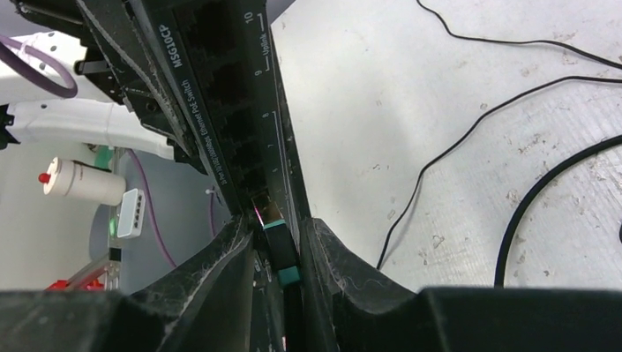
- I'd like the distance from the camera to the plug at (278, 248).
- 12.5 cm.
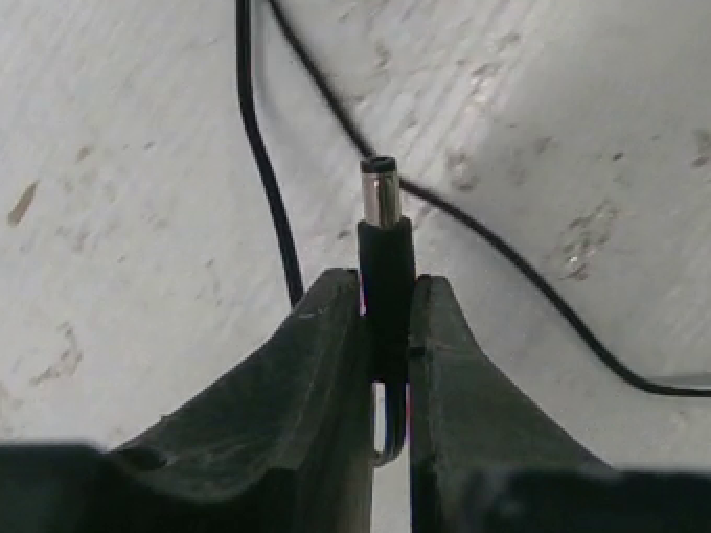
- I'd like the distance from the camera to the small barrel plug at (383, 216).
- 13.2 cm.
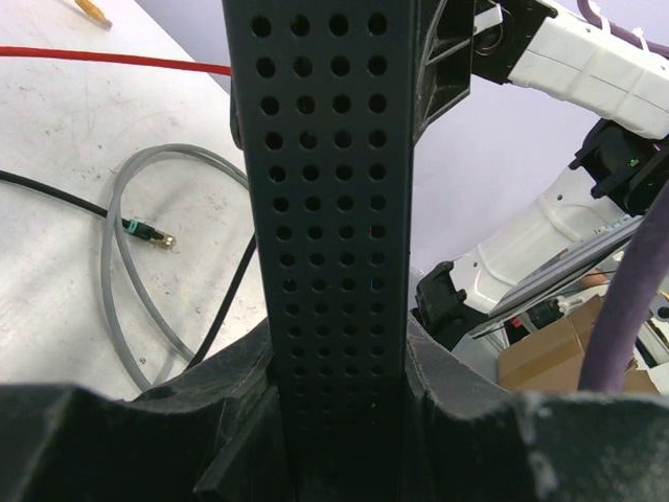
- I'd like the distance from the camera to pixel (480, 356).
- 89.7 cm.
